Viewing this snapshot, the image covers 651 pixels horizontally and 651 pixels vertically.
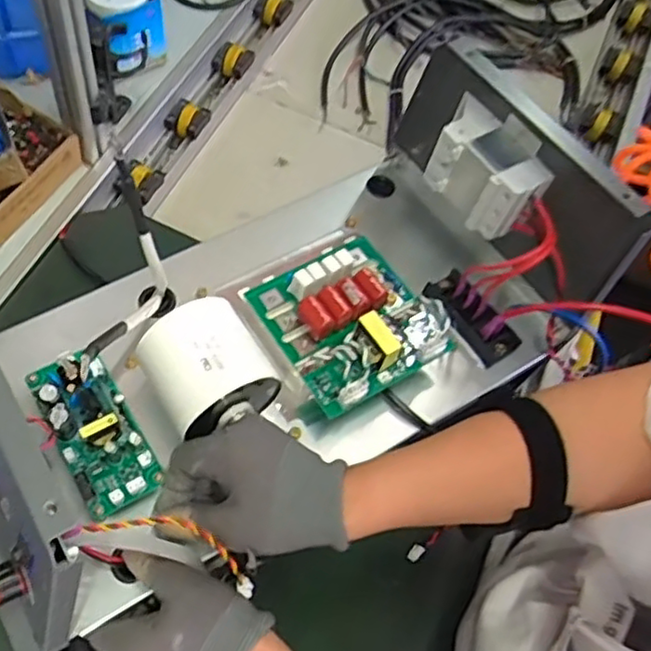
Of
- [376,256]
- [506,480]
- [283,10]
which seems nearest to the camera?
[506,480]

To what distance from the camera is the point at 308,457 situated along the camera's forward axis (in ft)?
1.422

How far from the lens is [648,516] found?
14.28 inches

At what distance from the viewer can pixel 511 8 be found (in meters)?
1.370

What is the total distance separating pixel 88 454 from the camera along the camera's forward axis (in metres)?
0.426

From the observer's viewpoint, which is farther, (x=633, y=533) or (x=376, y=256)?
(x=376, y=256)

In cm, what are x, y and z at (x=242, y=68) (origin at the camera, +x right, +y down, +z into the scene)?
(-14.4, -42.0, 107.5)

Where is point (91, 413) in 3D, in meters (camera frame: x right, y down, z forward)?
(-0.162, 0.061, 0.429)

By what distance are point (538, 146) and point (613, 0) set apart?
1.124 metres

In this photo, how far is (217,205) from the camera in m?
0.967

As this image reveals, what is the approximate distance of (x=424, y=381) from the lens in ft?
1.749

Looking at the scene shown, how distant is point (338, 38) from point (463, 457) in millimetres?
1042

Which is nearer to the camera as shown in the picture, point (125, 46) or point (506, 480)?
point (506, 480)

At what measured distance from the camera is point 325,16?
1250 millimetres

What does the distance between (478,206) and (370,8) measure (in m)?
0.947

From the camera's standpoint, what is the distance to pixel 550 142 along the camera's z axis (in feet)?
1.590

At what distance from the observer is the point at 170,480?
1.369ft

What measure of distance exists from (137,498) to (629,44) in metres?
1.263

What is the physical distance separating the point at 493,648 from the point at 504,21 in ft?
3.815

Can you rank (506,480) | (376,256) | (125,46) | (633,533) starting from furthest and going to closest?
(125,46)
(376,256)
(506,480)
(633,533)

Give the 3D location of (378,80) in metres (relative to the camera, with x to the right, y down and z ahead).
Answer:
(0.083, -0.427, 1.183)

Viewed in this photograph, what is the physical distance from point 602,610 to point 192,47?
0.963 m

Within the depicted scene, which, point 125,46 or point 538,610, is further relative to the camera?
point 125,46
